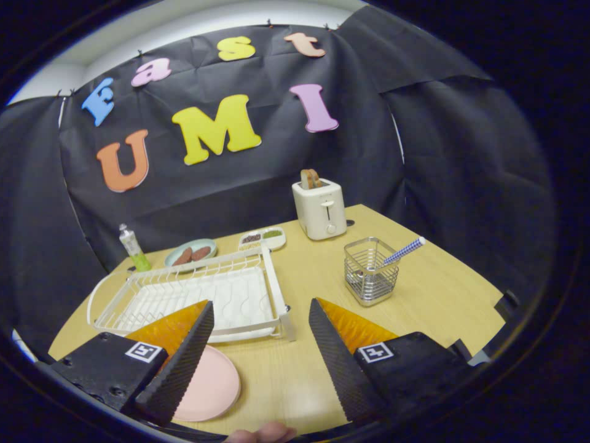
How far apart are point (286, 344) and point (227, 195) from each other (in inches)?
27.92

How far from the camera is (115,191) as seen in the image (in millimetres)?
626

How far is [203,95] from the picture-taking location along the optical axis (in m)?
0.651

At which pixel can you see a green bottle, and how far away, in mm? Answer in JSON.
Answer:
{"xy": [134, 248], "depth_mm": 498}

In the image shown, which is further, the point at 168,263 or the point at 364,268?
the point at 168,263

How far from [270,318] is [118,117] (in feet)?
3.785

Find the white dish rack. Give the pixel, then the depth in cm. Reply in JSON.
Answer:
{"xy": [197, 295], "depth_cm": 39.6}

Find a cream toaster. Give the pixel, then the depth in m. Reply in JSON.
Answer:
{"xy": [321, 208], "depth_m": 0.548}

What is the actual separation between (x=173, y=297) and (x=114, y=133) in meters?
0.927

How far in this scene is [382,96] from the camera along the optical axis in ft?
2.607

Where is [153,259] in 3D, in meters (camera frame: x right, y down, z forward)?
(-0.577, 0.183, 0.650)

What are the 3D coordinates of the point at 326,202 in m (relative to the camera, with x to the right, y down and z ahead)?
(0.086, -0.059, 0.540)

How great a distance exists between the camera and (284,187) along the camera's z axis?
0.855 m

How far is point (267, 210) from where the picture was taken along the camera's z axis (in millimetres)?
860

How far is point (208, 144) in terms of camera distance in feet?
2.402

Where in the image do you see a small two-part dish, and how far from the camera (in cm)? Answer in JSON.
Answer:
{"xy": [263, 238], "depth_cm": 66.2}

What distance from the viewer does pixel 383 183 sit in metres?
0.935

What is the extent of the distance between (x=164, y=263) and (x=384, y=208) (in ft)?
3.433

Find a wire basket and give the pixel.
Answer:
(370, 272)

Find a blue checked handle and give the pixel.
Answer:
(405, 250)

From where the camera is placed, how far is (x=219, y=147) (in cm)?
74.9

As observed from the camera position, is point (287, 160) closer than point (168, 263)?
No

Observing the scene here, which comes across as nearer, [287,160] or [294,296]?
[294,296]
